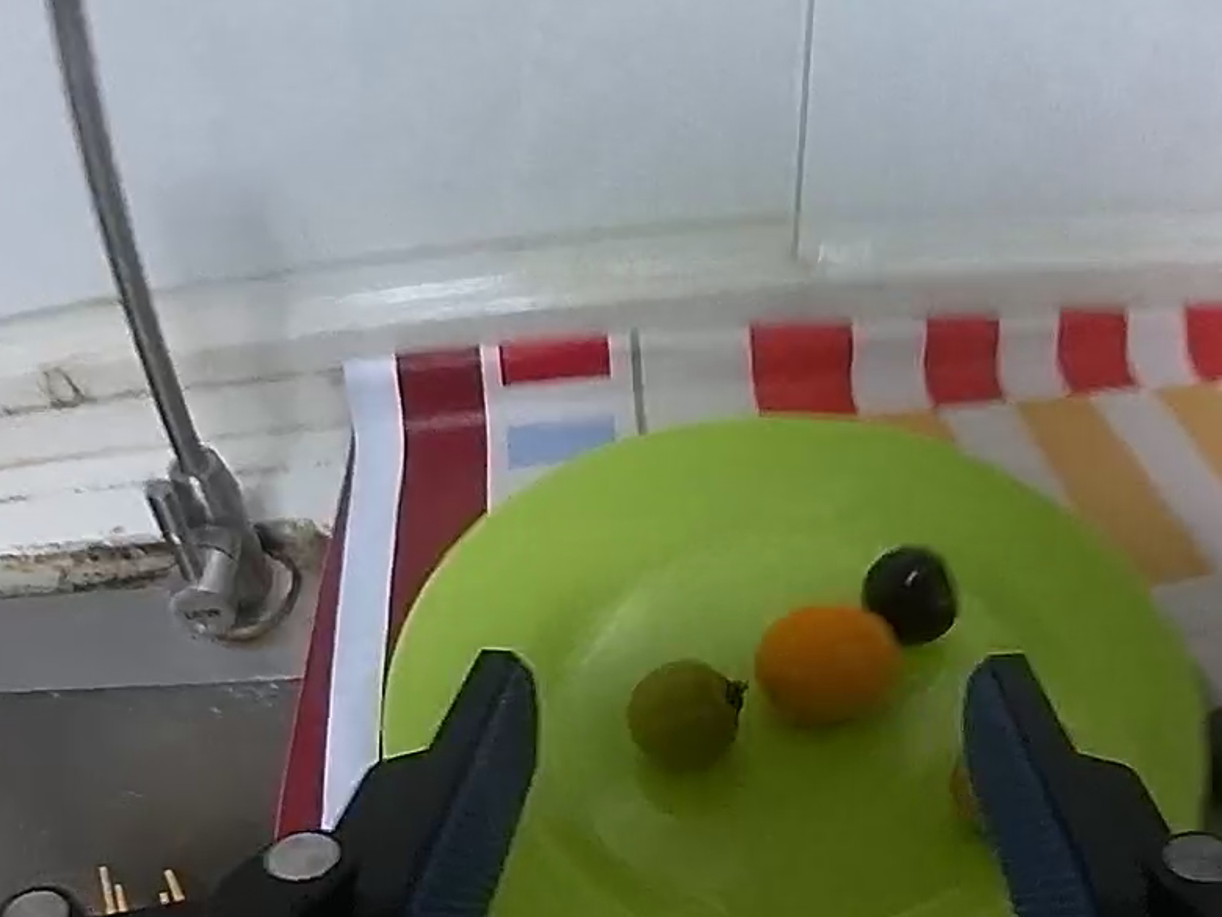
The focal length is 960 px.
Looking through the camera, which side of the dark fruit @ (907, 596) does the green fruit @ (680, 709) sit on, left or right? left
To bring the dark fruit @ (907, 596) into the middle of the view after focusing on the green fruit @ (680, 709), should I tell the operator to pan left or right? right
If this photo were printed on thin paper and viewed from the front, which side would the orange fruit @ (829, 662) be on, left or right? right
